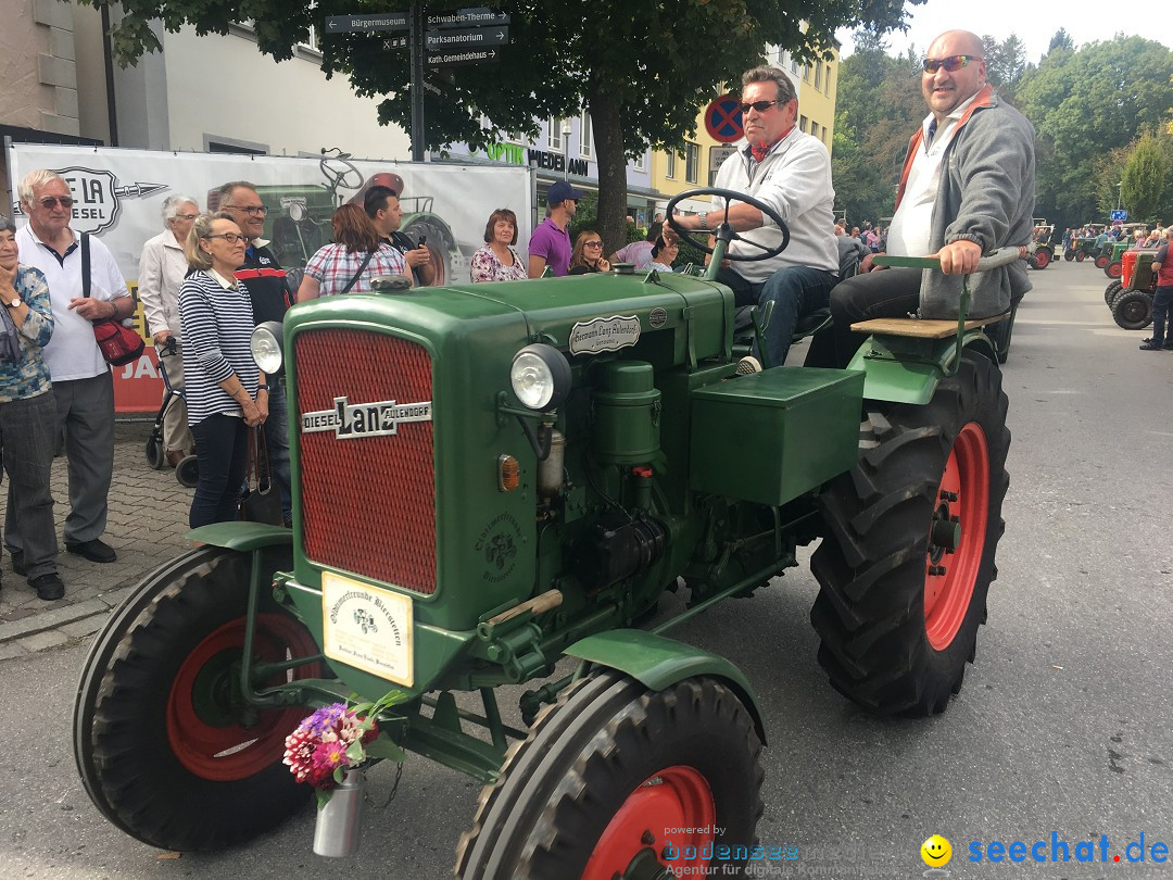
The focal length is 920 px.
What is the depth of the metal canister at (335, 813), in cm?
198.6
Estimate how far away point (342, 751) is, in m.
1.982
